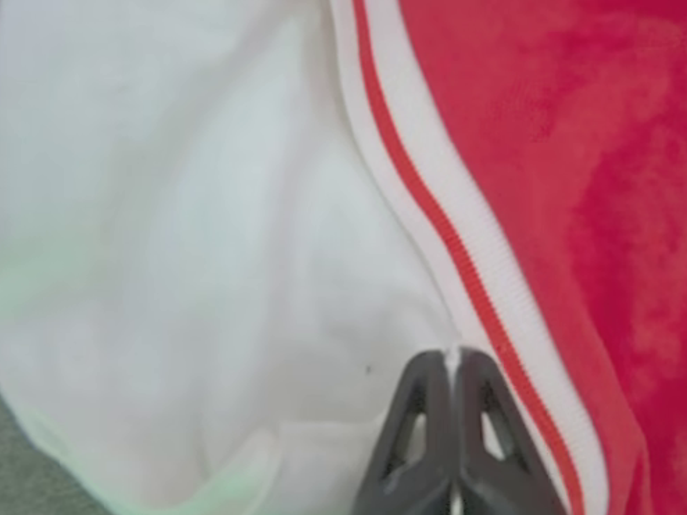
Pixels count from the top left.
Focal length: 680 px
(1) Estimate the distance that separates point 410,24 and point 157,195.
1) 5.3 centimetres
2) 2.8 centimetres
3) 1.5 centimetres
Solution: 1
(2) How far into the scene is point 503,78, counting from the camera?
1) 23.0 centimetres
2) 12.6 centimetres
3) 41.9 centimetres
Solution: 2
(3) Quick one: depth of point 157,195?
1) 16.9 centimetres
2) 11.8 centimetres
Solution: 2
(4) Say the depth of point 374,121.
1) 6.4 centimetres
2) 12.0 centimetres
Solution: 2
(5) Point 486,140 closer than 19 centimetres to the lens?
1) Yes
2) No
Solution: 1
